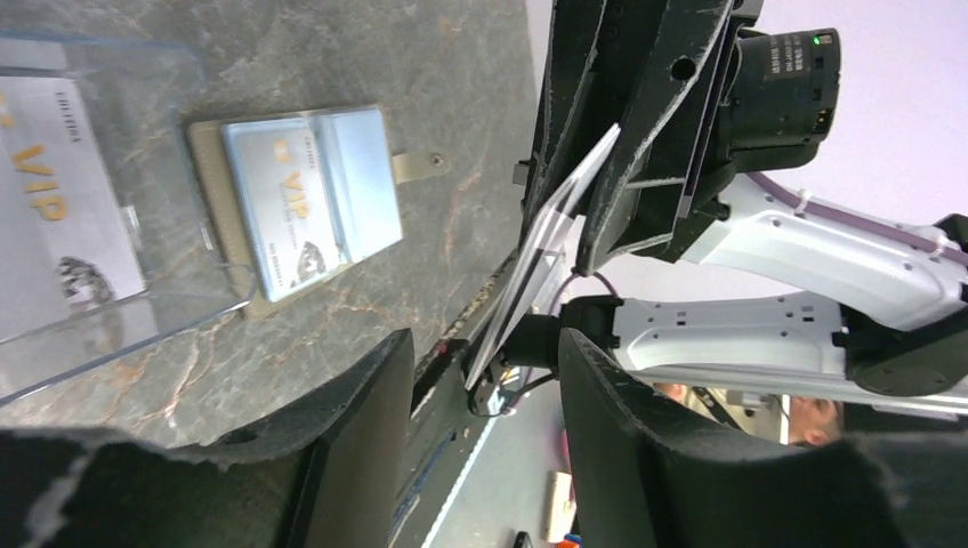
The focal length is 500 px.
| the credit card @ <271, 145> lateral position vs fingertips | left: 117 millimetres |
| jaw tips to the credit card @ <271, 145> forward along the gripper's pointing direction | 143 millimetres |
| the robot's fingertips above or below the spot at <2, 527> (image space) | above |
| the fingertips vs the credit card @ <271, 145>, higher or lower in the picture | lower |
